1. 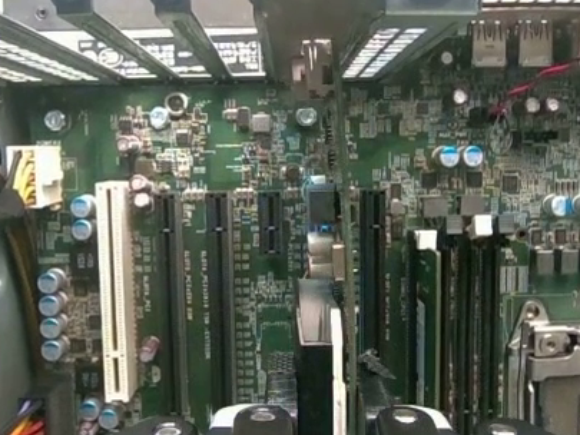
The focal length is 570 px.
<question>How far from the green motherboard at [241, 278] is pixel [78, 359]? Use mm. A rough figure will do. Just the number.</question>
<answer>74</answer>
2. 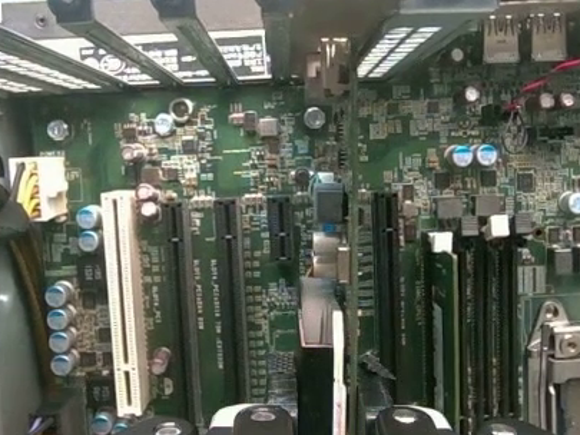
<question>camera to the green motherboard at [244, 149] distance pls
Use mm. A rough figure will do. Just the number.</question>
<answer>221</answer>
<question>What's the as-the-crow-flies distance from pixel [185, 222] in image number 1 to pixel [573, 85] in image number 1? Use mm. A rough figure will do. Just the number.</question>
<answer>165</answer>
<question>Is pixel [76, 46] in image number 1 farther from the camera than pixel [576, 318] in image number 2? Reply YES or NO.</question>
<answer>NO</answer>
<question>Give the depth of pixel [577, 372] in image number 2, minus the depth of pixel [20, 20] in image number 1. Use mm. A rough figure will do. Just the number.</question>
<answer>99</answer>
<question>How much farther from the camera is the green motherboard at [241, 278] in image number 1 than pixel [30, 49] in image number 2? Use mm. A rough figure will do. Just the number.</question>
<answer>96</answer>
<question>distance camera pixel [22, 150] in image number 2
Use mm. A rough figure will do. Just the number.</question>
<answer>220</answer>
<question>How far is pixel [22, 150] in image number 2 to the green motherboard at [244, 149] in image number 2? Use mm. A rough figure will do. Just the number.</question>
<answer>87</answer>
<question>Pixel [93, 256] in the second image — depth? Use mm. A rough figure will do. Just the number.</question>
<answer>222</answer>
